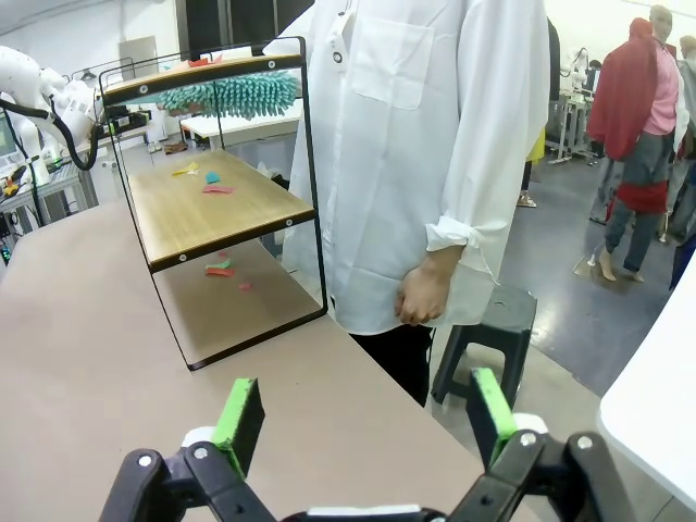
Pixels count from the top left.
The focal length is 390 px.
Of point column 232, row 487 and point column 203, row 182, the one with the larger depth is point column 203, row 182.
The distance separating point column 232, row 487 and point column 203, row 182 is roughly 56.5 centimetres.
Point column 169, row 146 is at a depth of 535.6 centimetres.
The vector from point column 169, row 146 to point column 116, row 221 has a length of 527.2 centimetres.
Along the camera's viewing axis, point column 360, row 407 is 42.2 centimetres out.
